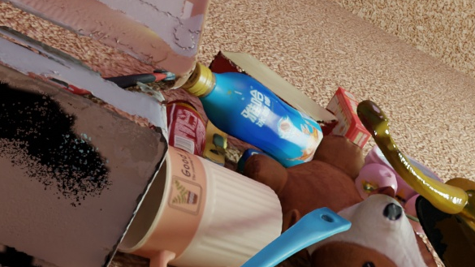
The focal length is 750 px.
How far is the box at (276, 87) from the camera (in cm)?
95.0
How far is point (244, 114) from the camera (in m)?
0.759
